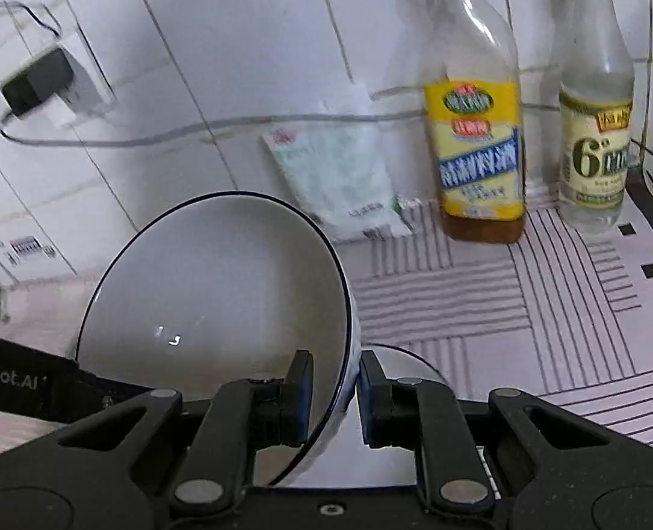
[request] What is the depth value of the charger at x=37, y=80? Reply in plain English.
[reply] The depth is 315mm.
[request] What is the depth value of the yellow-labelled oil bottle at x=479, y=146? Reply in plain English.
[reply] The depth is 330mm.
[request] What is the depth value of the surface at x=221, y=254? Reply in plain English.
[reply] The depth is 179mm.
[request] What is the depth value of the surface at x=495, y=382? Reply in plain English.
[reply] The depth is 300mm.
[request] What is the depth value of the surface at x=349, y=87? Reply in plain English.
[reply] The depth is 371mm.
